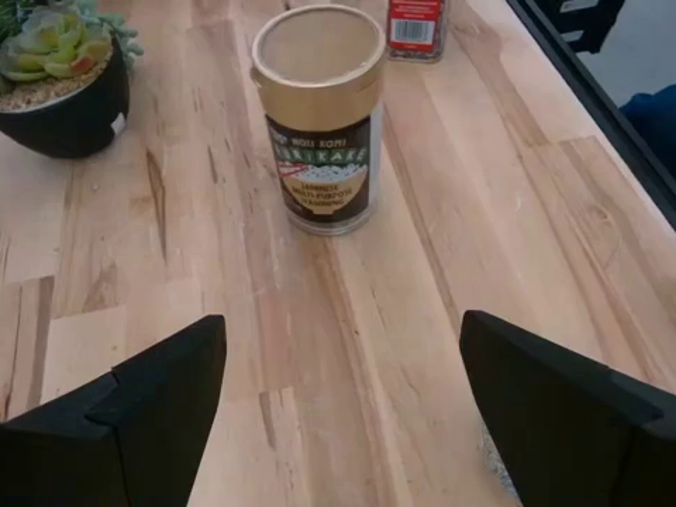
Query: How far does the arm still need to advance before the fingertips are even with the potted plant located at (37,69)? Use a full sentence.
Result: Counting only the direction the gripper points, the potted plant located at (37,69) is ahead of the jaw tips by 19.6 centimeters.
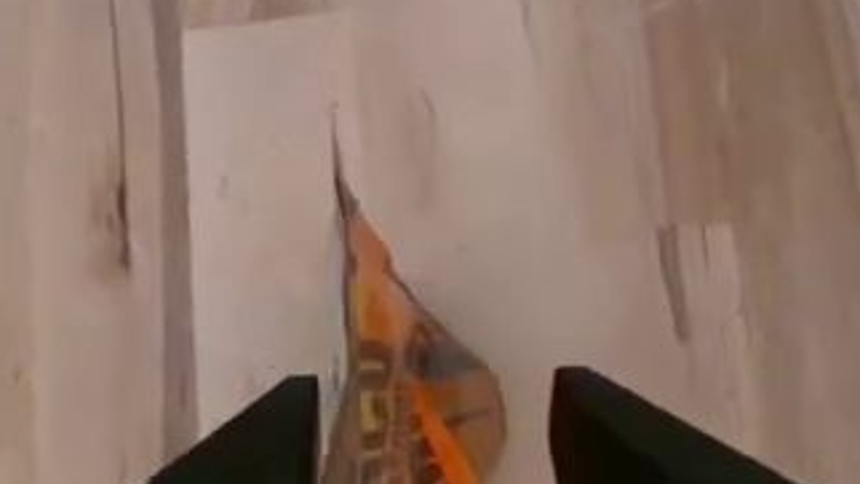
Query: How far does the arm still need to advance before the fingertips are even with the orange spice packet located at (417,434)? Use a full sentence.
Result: Counting only the direction the gripper points, the orange spice packet located at (417,434) is ahead of the jaw tips by 4.1 centimeters.
